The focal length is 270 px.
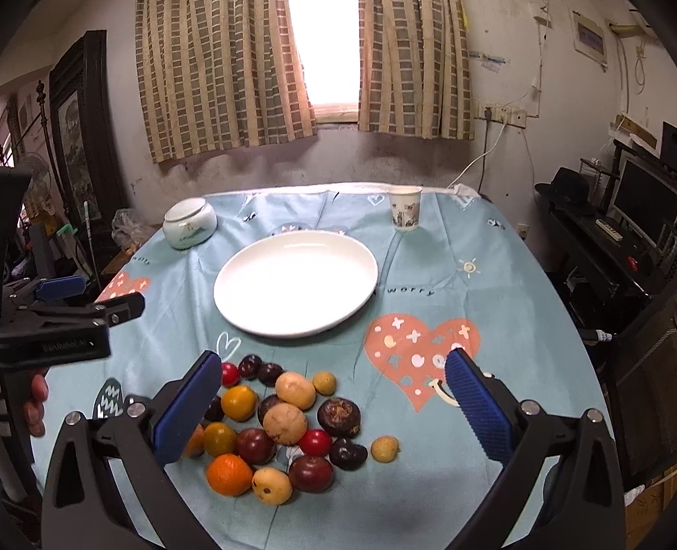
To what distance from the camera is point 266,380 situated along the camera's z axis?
281mm

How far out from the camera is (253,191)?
0.76 meters

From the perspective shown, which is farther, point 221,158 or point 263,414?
point 221,158

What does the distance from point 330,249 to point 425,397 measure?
0.30 metres

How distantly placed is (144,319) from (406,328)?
1.406ft

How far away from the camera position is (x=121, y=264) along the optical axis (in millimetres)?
1032

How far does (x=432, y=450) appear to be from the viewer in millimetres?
218

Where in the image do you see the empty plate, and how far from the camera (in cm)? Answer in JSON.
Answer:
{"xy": [294, 283], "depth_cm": 42.7}

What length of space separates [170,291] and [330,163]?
929 mm

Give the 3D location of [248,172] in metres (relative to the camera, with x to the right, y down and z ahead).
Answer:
(-0.435, -0.499, 1.190)

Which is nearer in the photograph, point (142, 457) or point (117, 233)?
point (142, 457)

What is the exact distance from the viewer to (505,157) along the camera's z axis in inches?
38.30

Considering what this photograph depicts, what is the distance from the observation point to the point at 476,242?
469 mm

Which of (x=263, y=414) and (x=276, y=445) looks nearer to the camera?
(x=276, y=445)

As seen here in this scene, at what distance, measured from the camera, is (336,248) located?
479 millimetres

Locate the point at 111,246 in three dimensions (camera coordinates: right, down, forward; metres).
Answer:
(-1.427, -0.178, 1.236)

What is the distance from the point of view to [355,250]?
45.5 centimetres

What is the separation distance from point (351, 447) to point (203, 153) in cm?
138.8
